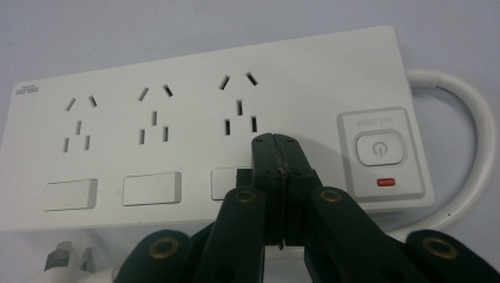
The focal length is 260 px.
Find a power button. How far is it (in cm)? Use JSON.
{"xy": [379, 146], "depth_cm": 10.5}
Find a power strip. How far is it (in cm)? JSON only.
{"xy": [129, 136], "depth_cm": 13.1}
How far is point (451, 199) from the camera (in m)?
0.118
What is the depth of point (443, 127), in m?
0.126
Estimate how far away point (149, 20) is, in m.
0.180
